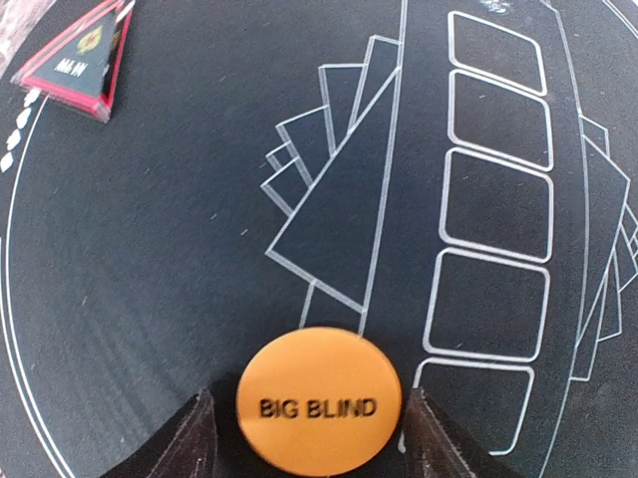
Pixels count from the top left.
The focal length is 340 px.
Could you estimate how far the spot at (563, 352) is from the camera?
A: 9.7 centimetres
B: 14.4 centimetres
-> A: 9.7 centimetres
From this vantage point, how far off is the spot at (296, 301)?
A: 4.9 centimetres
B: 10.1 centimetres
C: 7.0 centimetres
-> B: 10.1 centimetres
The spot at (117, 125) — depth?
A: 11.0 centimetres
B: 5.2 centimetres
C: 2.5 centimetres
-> A: 11.0 centimetres
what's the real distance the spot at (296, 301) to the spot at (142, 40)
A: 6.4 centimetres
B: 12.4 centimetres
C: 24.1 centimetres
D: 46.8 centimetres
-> B: 12.4 centimetres
